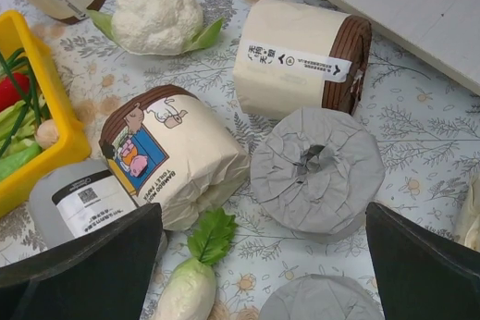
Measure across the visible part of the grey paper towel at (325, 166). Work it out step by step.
Physical size ≈ 10.1 cm
Opposite edges: (279, 221), (361, 126)
Size in the image = √((361 − 279)² + (221 − 126)²) = 125 px
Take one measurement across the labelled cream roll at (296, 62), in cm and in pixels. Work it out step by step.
Physical size ≈ 12.0 cm
Opposite edges: (237, 51), (363, 75)
Size in the image = √((363 − 237)² + (75 − 51)²) = 128 px
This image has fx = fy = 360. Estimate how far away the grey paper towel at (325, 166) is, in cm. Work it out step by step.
Distance from the camera = focal length × physical size / size in the image = 360 × 10.1 / 125 = 29.1 cm
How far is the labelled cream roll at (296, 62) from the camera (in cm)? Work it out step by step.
Distance from the camera = focal length × physical size / size in the image = 360 × 12.0 / 128 = 33.8 cm
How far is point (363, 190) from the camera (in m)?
0.28
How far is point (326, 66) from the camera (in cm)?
31.3
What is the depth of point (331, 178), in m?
0.28
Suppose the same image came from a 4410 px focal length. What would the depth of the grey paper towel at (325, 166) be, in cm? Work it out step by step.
Distance from the camera = focal length × physical size / size in the image = 4410 × 10.1 / 125 = 356.3 cm
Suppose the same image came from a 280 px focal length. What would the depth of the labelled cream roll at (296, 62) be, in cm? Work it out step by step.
Distance from the camera = focal length × physical size / size in the image = 280 × 12.0 / 128 = 26.2 cm
